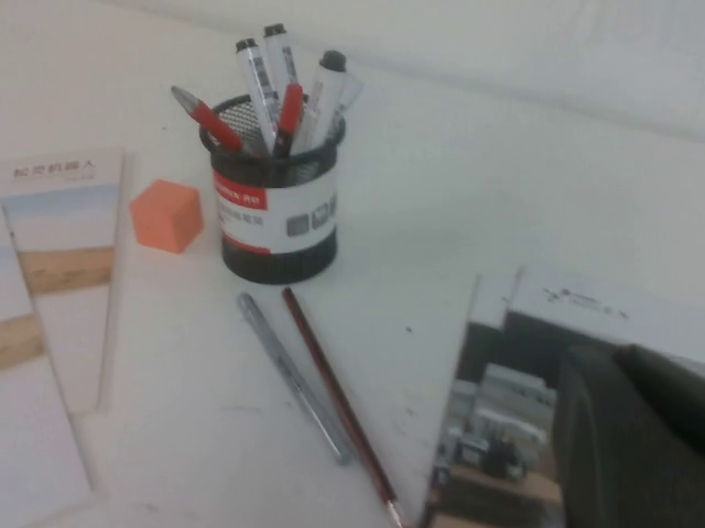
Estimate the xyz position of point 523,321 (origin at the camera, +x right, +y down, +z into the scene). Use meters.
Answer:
(0.118, 0.033, 0.437)

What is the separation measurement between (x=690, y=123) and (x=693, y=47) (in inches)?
2.88

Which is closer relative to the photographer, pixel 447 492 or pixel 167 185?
pixel 447 492

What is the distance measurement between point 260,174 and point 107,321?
14.0 cm

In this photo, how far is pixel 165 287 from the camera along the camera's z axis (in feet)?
1.539

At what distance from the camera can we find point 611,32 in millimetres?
637

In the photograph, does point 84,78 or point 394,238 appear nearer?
point 394,238

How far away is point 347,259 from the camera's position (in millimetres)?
496

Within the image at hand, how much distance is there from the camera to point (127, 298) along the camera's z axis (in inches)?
18.05

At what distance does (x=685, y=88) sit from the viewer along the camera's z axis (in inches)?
24.96

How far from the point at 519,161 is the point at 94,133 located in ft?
1.288

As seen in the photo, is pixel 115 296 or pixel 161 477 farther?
pixel 115 296

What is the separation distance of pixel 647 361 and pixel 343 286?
368 millimetres

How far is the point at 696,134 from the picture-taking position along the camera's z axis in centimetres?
65.0

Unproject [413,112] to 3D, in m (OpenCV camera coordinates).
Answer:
(0.072, -0.165, 0.691)

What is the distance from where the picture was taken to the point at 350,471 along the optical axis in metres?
0.350

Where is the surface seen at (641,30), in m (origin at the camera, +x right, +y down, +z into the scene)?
(0.277, -0.225, 0.624)

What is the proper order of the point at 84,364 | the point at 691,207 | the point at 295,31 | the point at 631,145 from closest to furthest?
the point at 84,364
the point at 691,207
the point at 631,145
the point at 295,31

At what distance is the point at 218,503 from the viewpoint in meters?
0.335

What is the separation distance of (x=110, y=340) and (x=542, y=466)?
27.0 cm

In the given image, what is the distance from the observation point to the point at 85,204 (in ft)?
1.753

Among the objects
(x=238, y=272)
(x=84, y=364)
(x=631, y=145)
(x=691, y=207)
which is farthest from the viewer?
(x=631, y=145)

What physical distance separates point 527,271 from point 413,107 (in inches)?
11.25
